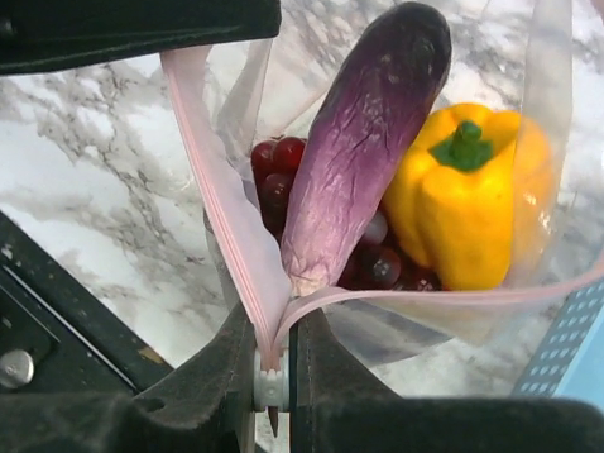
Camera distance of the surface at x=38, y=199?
about 42.9 centimetres
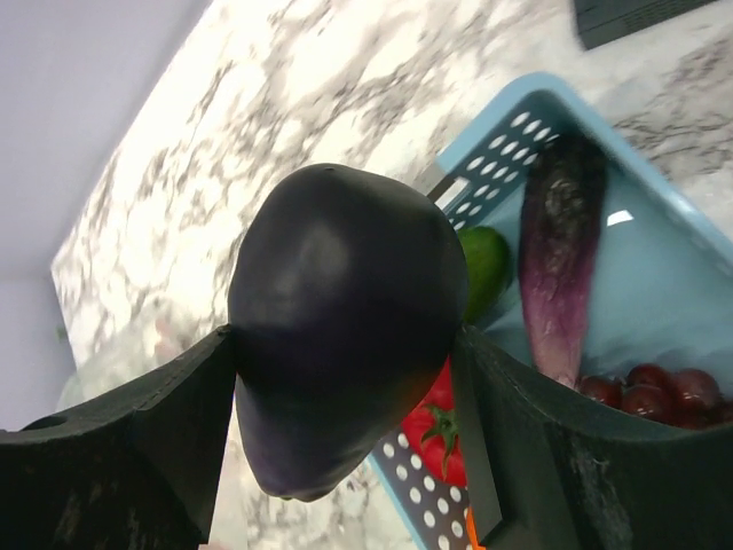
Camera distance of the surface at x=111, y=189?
about 62.8 centimetres
